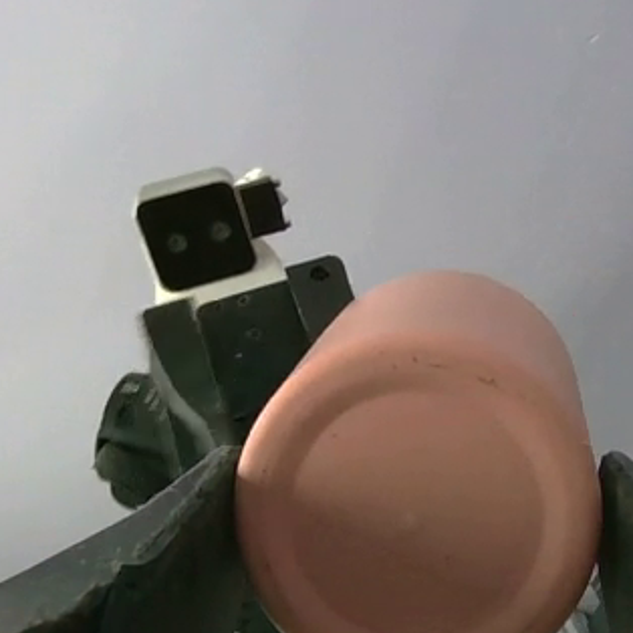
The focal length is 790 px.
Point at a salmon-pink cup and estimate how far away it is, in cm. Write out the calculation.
Pixel: (420, 504)
Endpoints: (238, 525), (588, 447)
Span in the image = sqrt((588 - 238)**2 + (525 - 447)**2) = 359 px
Physical span ~ 5.6 cm
Depth = focal length * physical span / span in the image = 790 * 5.6 / 359 = 12.3 cm
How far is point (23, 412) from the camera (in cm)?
78.8
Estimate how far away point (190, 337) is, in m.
0.28
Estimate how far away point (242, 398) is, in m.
0.26
